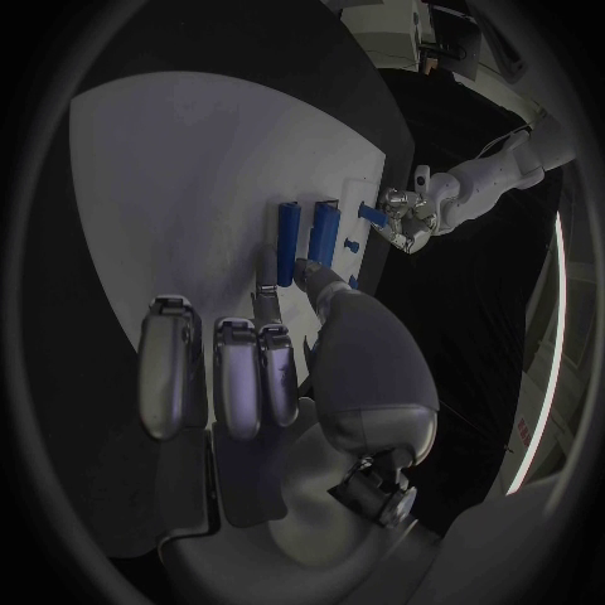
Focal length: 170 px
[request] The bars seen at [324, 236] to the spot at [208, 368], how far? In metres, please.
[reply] 0.137 metres.
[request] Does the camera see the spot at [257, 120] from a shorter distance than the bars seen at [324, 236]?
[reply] Yes.
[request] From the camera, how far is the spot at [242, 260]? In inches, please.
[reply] 4.7 inches.
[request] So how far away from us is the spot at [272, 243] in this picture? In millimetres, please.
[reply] 134 millimetres.
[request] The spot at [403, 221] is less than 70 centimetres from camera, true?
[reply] Yes.
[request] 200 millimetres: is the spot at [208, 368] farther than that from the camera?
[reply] No.
